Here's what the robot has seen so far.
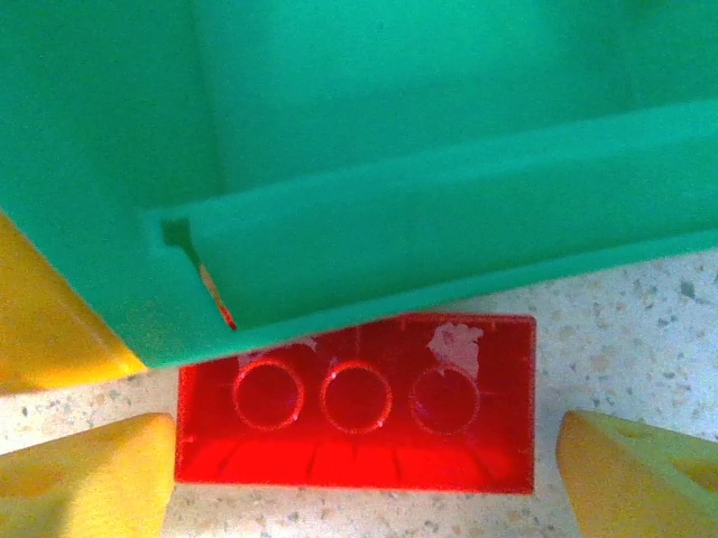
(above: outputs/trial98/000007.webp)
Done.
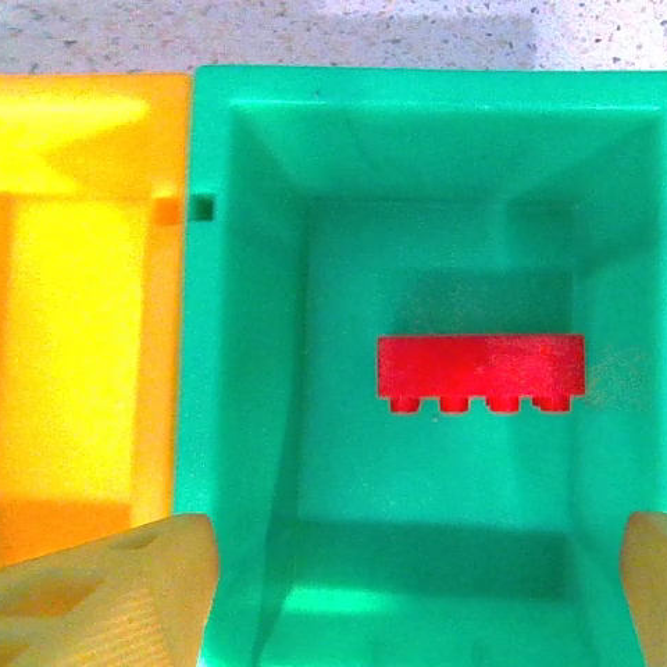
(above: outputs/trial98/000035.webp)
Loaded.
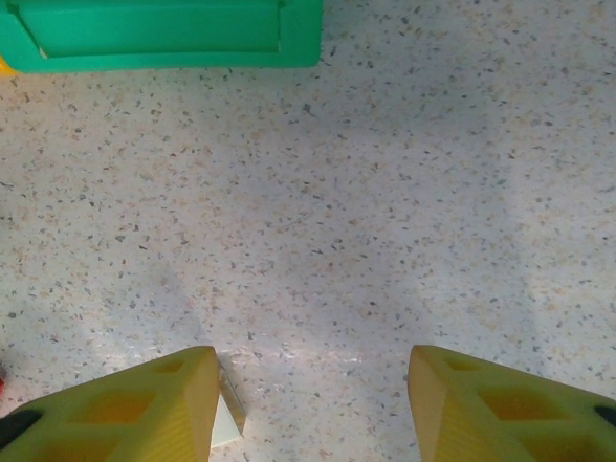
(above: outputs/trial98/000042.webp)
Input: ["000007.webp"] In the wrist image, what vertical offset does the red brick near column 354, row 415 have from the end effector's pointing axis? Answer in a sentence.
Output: In the tool frame, the up-or-down offset from the tool line to the red brick near column 354, row 415 is 0.9 cm up.
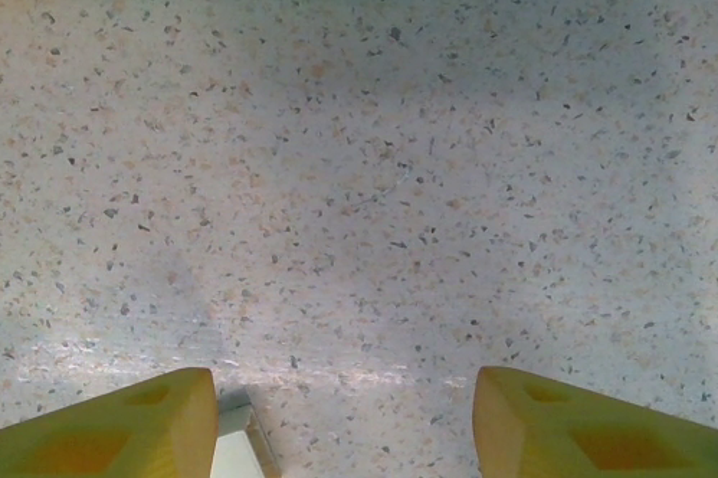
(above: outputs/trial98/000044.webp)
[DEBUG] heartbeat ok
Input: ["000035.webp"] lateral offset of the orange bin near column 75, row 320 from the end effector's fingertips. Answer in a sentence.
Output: The left/right displacement of the orange bin near column 75, row 320 relative to the tool tip is 13.2 cm to the left.
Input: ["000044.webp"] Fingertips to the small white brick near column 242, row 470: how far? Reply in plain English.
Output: Distance from the fingertips to the small white brick near column 242, row 470: 11.7 cm.
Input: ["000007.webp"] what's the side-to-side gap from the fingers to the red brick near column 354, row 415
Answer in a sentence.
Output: The left/right gap between the gripper fingers and the red brick near column 354, row 415 measures 0.3 cm to the left.
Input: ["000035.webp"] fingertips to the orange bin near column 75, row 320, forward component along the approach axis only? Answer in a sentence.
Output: Along the tool axis, the orange bin near column 75, row 320 sits beyond the tool tip by 12.3 cm.
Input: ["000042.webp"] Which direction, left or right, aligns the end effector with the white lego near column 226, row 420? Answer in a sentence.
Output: To grasp the white lego near column 226, row 420, the jaws have to slide left.
